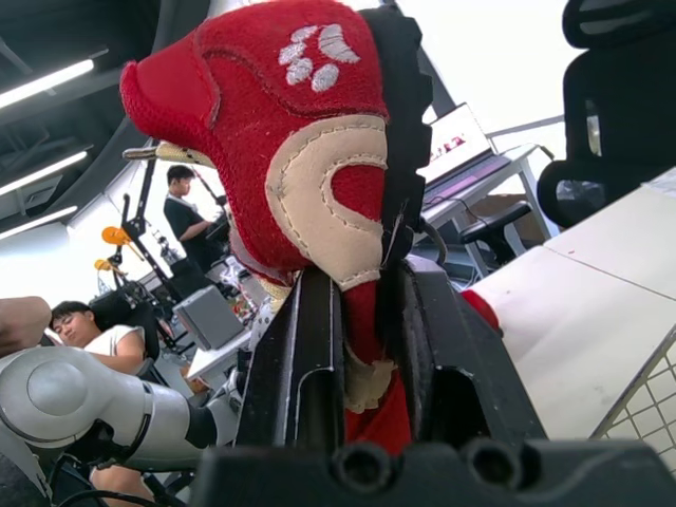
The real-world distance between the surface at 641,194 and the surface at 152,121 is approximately 74cm.
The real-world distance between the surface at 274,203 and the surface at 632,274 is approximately 53cm.
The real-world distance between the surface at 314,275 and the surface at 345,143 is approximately 3cm.
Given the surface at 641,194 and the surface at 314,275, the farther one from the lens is the surface at 641,194.
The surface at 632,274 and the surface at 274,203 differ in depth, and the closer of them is the surface at 274,203.
